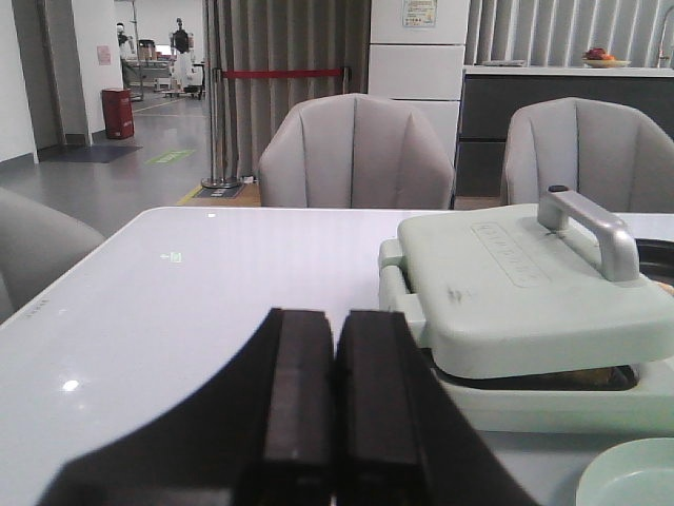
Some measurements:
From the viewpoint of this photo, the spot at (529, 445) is 0.377m away.
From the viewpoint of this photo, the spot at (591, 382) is 0.351m away.
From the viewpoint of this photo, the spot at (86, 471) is 0.060m away.
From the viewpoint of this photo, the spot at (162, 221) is 0.860m away.
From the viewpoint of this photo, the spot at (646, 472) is 0.344m away.
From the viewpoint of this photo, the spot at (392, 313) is 0.111m away.
